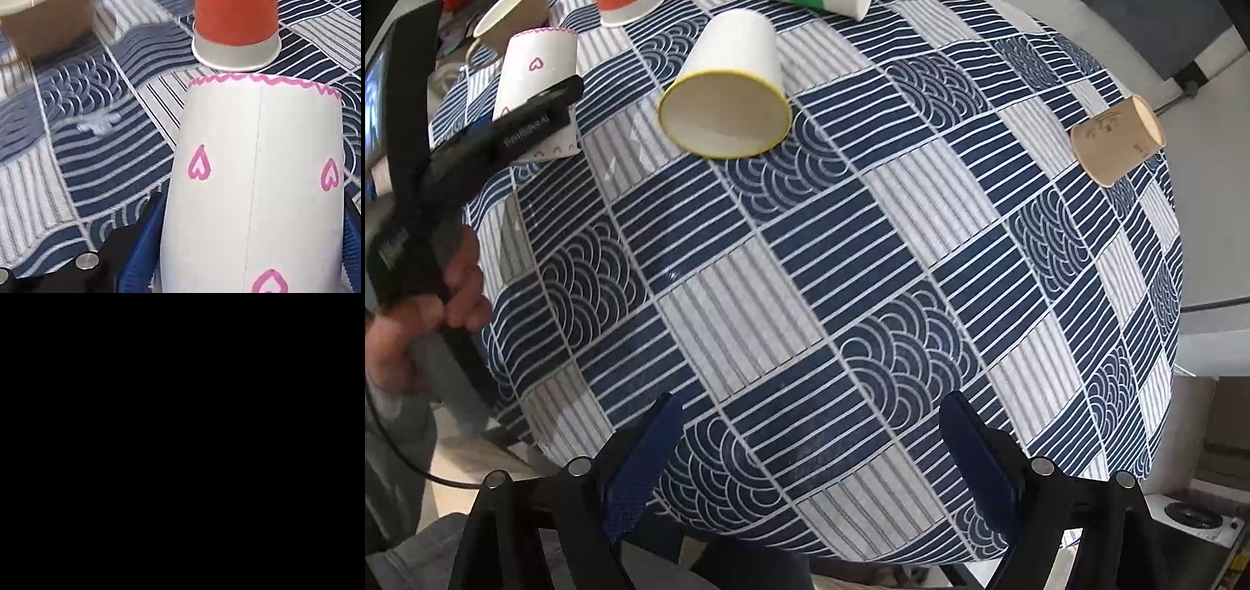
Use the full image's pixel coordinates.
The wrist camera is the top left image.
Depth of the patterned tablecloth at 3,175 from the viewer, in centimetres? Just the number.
21.3
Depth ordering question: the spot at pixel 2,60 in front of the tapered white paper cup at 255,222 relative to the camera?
Nope
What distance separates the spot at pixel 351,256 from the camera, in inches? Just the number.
3.4
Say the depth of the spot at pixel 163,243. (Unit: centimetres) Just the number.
9.9
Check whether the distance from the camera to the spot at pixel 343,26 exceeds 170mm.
Yep
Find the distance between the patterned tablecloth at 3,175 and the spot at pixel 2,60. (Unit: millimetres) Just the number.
152
